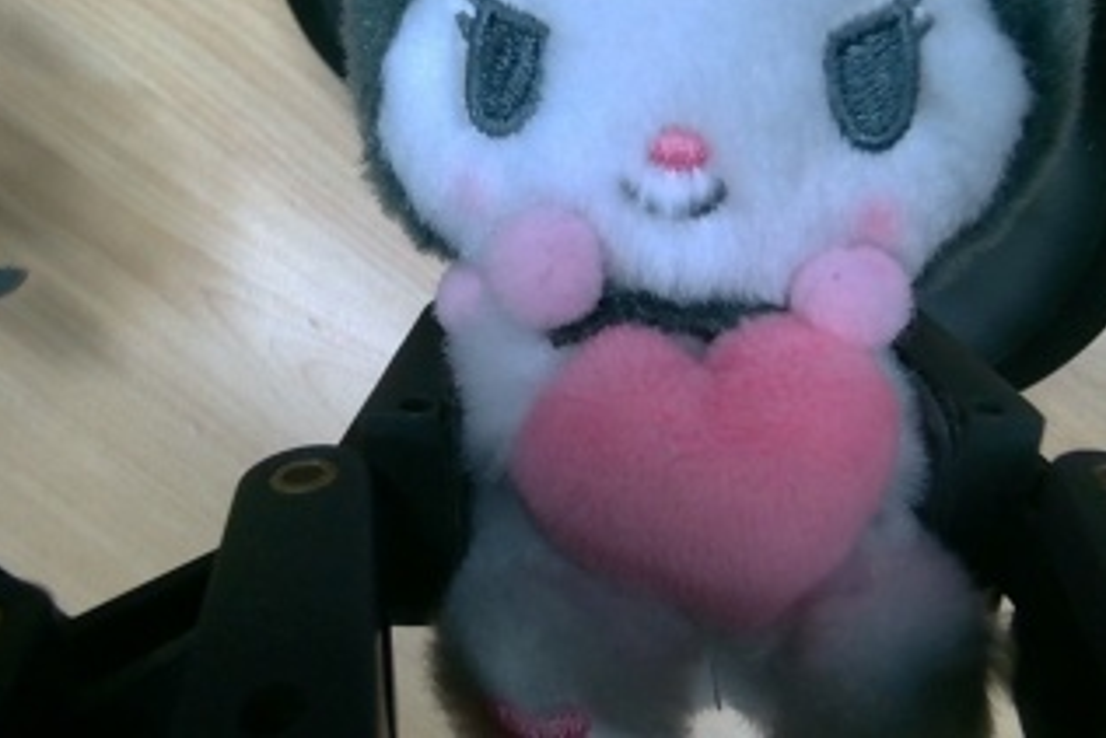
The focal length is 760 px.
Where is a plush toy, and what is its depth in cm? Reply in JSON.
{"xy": [712, 99], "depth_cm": 7.1}
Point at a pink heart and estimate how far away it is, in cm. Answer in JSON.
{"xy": [701, 466], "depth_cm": 7.0}
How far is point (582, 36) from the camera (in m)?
0.071
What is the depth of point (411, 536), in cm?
7.7
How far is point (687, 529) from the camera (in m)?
0.069
